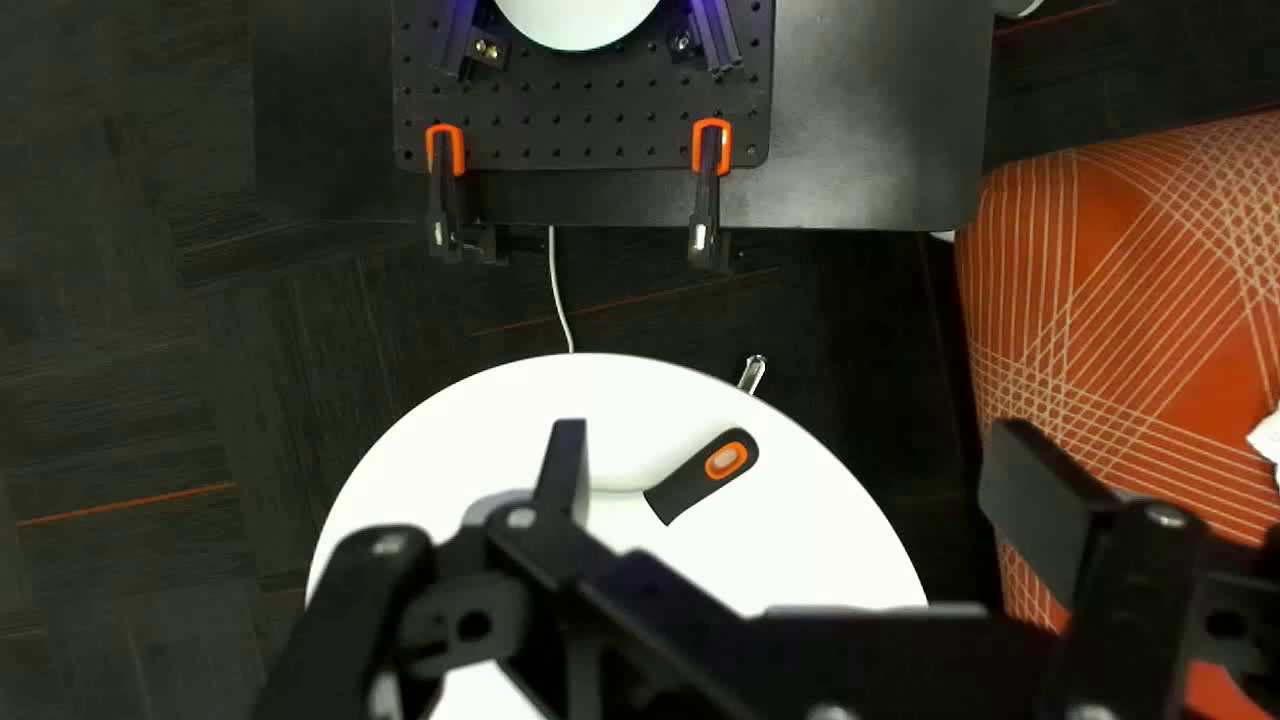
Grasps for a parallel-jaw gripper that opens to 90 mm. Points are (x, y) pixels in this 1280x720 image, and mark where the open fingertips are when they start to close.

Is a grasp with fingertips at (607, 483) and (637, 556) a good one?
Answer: No

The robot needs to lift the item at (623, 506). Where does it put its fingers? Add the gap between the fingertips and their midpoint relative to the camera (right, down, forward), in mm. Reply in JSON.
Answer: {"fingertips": [[663, 458], [695, 515]], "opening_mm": 57, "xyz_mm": [29, 107, 632]}

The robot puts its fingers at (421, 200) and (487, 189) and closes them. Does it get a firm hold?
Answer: Yes

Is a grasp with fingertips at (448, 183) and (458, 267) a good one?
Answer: No

